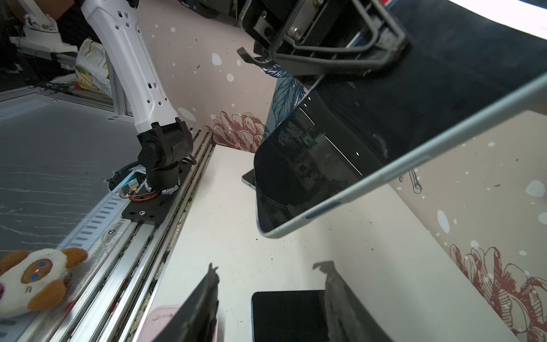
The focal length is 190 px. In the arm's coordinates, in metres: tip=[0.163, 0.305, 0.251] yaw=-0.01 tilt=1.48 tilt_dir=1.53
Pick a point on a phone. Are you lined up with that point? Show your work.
Phone: at (287, 314)
Spot straight below the gripper: below the picture
Gap right in the picture ≈ 0.099 m
Gap up in the picture ≈ 0.088 m
Picture right, in the arm's axes = (cos(yaw), sin(yaw)) = (cos(-0.01), sin(-0.01)) = (1.000, -0.010)
Picture up, in the arm's axes = (-sin(yaw), cos(yaw)) = (0.010, 1.000)
Move = gap right × picture right + gap up × picture up = 0.099 × (1.000, -0.010) + 0.088 × (0.010, 1.000) = (0.100, 0.087) m
Goal = tip + move = (0.163, 0.305) + (0.100, 0.087) = (0.263, 0.392) m
Length of the move = √(0.100² + 0.087²) = 0.133 m
Lined up (within 0.02 m)? 0.133 ≥ 0.02, so no
